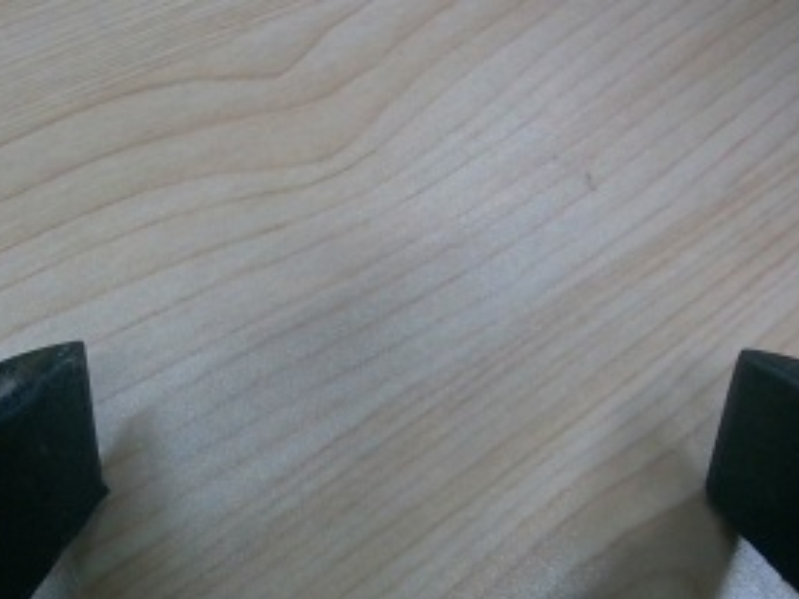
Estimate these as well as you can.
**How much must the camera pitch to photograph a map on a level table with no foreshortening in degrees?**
29

